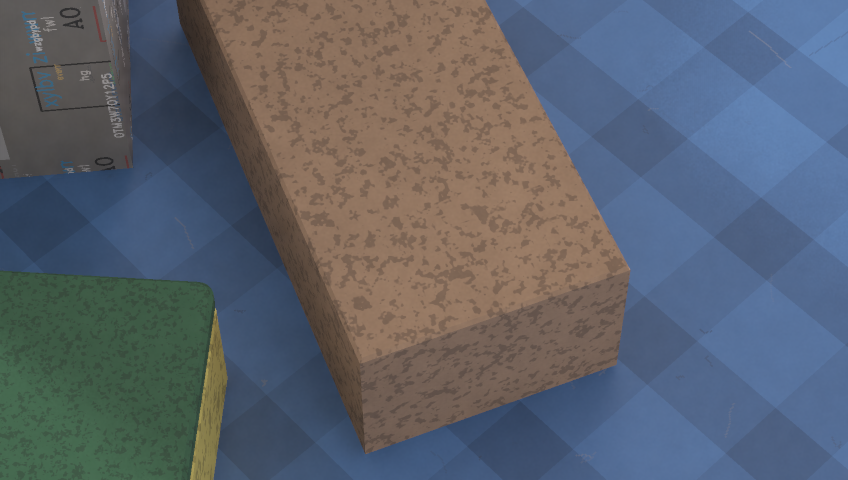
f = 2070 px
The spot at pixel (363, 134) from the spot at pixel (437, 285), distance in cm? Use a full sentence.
The 3D distance between the spot at pixel (363, 134) and the spot at pixel (437, 285) comes to 4.2 cm.
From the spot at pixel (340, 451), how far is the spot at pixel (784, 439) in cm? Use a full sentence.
Going straight from the spot at pixel (340, 451) to the spot at pixel (784, 439) covers 9.8 cm.
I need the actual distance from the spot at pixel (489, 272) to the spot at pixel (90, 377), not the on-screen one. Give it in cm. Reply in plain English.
Straight-line distance, the spot at pixel (489, 272) to the spot at pixel (90, 377): 8.5 cm.
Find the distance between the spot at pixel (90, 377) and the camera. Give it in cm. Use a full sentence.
The camera sees the spot at pixel (90, 377) at a depth of 42.4 cm.
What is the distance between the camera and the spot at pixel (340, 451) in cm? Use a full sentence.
The spot at pixel (340, 451) is at a depth of 45.7 cm.
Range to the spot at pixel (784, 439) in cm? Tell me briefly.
The spot at pixel (784, 439) sits 45.8 cm from the camera.
